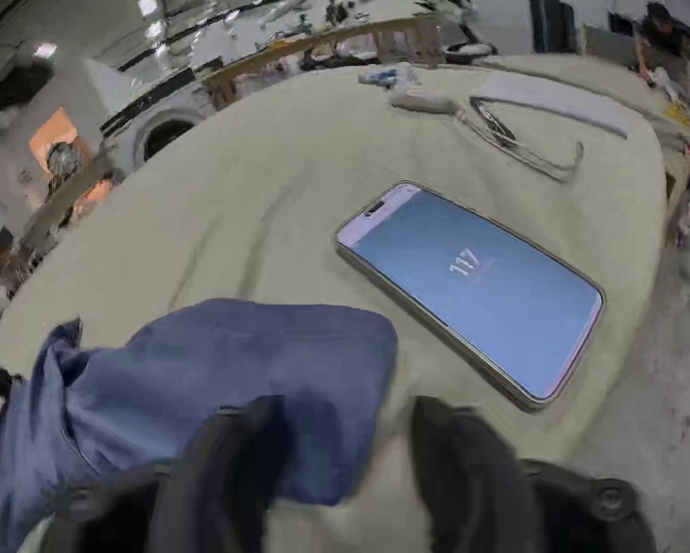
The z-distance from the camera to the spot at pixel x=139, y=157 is 1078 millimetres.
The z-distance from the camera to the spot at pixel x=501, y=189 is 163 millimetres.
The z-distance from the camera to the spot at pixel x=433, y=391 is 105 millimetres.
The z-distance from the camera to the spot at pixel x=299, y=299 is 157 millimetres.
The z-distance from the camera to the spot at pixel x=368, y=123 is 301 millimetres.
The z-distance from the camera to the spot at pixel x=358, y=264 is 159 millimetres.
